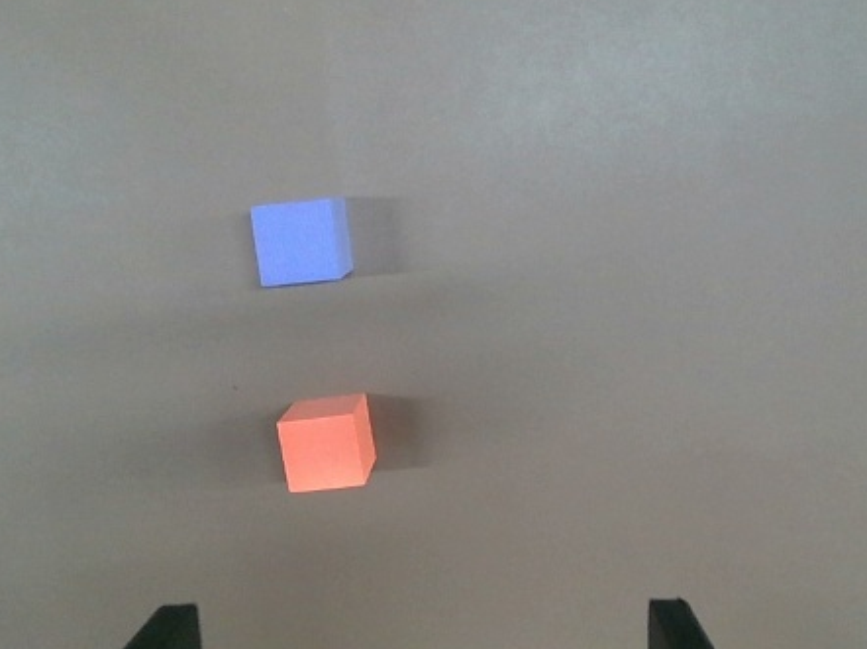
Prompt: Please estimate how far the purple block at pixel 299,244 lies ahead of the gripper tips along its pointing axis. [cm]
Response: The purple block at pixel 299,244: 40.7 centimeters.

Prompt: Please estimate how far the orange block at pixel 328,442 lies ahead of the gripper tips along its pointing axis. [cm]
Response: The orange block at pixel 328,442: 42.6 centimeters.

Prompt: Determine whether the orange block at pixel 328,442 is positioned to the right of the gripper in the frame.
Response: no

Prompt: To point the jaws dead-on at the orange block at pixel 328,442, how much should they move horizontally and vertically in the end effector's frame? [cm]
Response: In the tool frame, pointing the fingers straight at the orange block at pixel 328,442 calls for a shift of 10.0 centimeters to the left and 7.1 centimeters down.

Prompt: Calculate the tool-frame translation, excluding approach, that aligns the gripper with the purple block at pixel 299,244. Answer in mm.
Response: The in-plane displacement from the gripper axis to the purple block at pixel 299,244 amounts to 115 millimeters to the left and 83 millimeters up.

